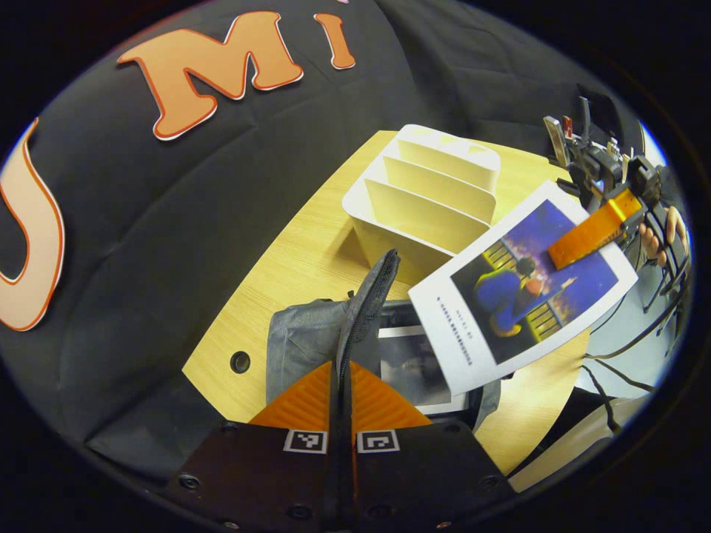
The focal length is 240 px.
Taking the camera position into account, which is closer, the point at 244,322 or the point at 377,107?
the point at 244,322

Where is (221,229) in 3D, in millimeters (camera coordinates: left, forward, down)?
(274, 427, -88)

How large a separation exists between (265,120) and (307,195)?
0.303 meters

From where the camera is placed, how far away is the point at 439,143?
45.1 centimetres

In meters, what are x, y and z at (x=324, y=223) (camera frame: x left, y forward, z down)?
(0.081, 0.619, -0.132)

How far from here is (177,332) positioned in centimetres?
39.8

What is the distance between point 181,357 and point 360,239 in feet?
1.737

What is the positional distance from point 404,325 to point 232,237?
40.9 cm

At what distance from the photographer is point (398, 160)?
41.0 centimetres

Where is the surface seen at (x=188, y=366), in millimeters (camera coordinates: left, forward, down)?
(423, 445, 295)

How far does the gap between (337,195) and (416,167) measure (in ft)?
1.042

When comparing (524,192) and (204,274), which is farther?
(524,192)

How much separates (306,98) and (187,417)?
106.2cm

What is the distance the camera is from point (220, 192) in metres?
0.382

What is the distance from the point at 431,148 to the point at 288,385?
61.4cm

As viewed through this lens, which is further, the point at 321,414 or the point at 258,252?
the point at 258,252

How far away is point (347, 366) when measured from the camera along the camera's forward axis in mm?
125

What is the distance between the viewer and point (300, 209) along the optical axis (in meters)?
0.665

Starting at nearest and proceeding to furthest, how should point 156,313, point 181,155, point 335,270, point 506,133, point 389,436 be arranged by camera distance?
point 389,436 < point 181,155 < point 156,313 < point 335,270 < point 506,133

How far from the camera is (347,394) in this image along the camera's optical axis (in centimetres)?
9.9

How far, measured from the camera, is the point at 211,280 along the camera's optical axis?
0.455 m

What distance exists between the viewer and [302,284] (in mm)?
528

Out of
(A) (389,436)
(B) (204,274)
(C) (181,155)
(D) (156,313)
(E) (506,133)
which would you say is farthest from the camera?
(E) (506,133)
